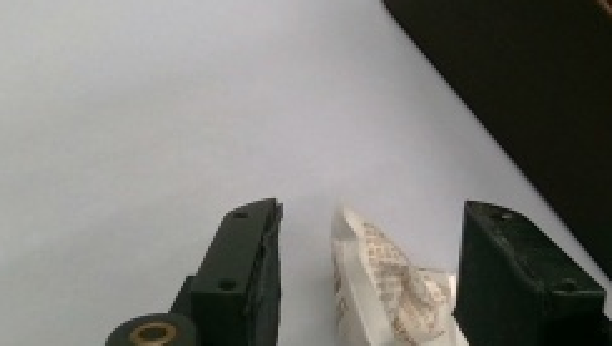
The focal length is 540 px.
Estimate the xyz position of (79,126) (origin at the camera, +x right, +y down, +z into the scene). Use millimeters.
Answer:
(-69, -14, 169)

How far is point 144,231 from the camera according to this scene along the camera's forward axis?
0.510 ft

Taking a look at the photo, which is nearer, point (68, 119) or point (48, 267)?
point (48, 267)

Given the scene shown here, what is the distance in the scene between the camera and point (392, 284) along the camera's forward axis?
0.135 metres

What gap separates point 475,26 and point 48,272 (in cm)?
14.5

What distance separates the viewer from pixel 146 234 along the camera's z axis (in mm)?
155

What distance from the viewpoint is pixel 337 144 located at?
17.9 cm

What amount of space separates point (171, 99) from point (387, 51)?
0.259 feet

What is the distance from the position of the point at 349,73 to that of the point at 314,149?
3.4cm

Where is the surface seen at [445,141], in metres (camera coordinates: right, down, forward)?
(0.048, -0.011, 0.185)

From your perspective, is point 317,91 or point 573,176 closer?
point 573,176

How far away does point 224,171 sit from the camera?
0.168 m

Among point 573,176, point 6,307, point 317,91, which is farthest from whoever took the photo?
point 317,91

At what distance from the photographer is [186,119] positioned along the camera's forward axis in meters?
0.175

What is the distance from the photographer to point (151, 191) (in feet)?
0.531

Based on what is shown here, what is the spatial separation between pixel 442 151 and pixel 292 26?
7.0 cm

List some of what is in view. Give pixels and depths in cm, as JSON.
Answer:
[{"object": "crumpled wrapper", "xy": [397, 302], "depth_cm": 13.6}]

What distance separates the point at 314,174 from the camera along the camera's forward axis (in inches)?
6.77
